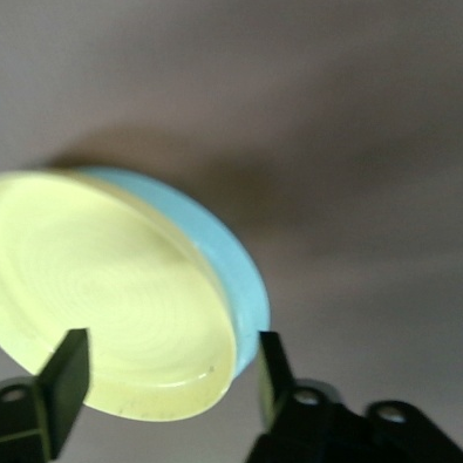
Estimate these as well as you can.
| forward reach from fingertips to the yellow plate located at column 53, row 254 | 12 centimeters. |
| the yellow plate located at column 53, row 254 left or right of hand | Left. |
